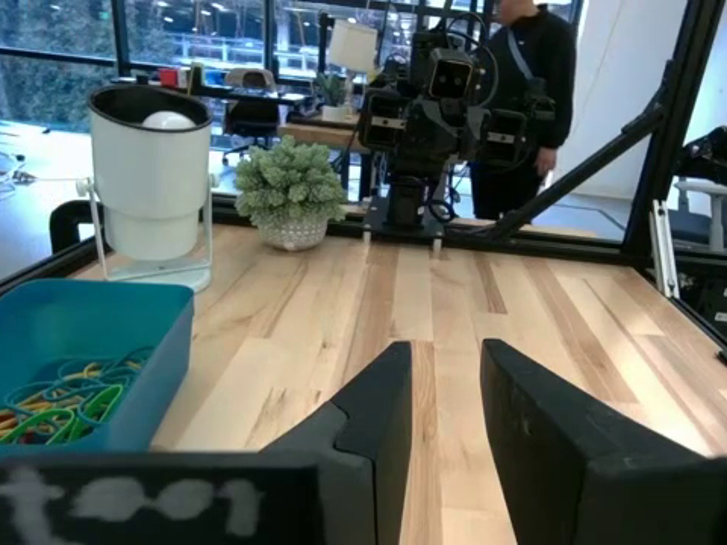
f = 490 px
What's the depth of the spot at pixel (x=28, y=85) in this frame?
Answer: That's 412.0 cm.
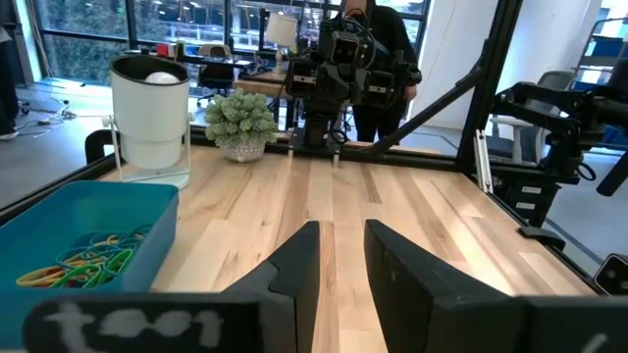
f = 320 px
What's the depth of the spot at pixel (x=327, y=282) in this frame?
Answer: That's 35.5 cm.
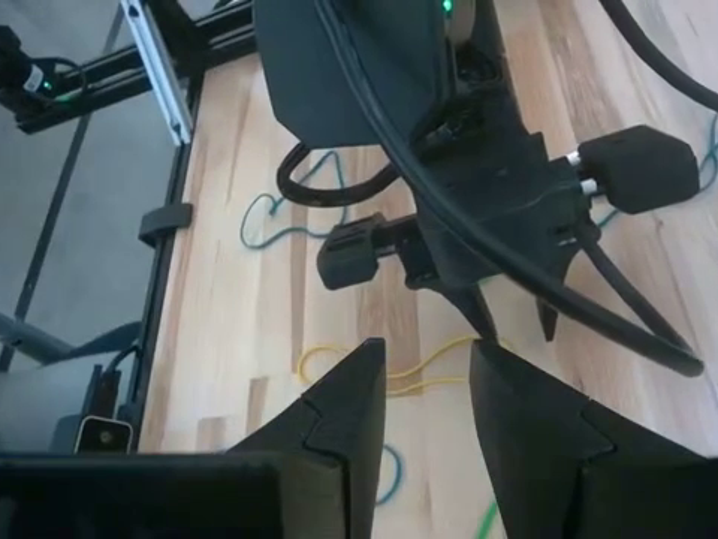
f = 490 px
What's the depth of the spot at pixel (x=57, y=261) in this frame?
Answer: That's 195.8 cm.
